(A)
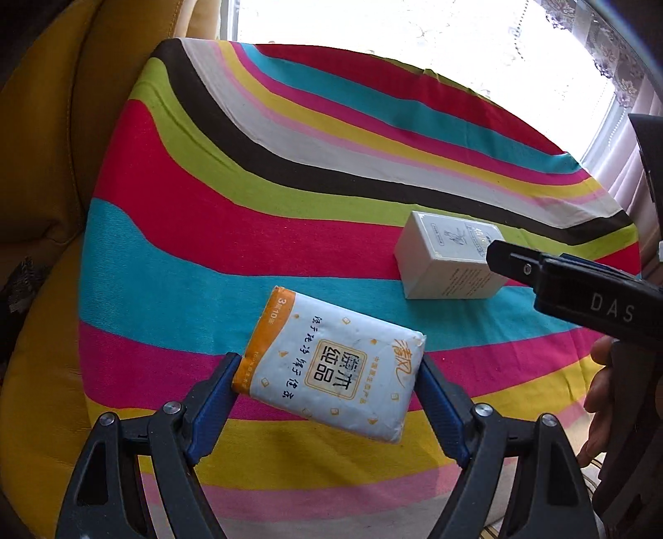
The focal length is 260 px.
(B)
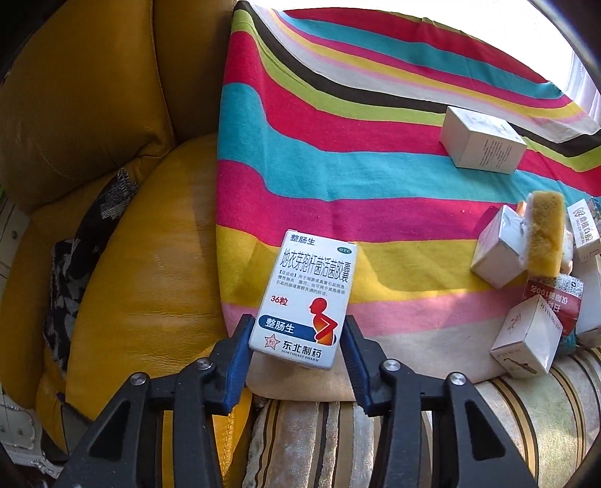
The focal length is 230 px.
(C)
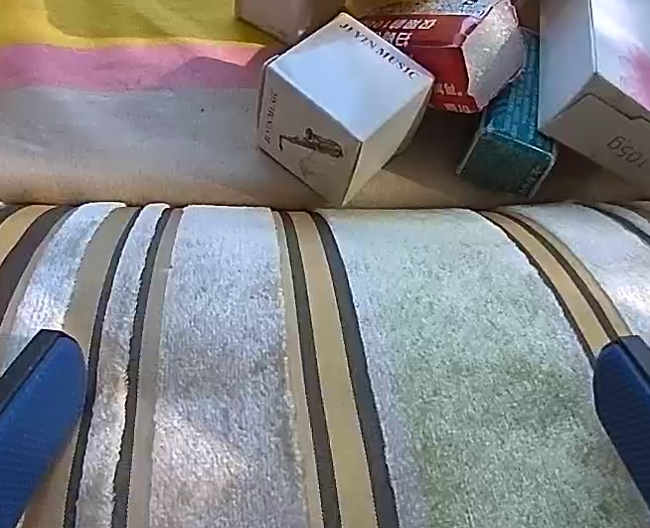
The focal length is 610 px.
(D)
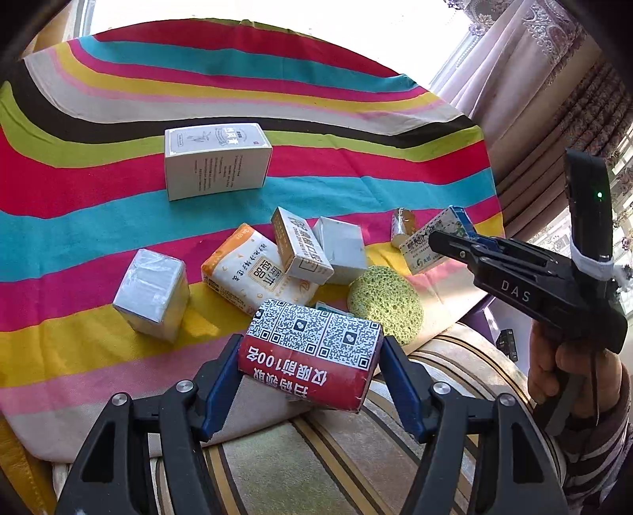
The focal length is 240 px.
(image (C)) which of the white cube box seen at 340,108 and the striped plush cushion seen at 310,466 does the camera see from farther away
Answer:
white cube box
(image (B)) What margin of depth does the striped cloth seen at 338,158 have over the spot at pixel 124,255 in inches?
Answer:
1.8
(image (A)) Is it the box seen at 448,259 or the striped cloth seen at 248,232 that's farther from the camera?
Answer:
striped cloth
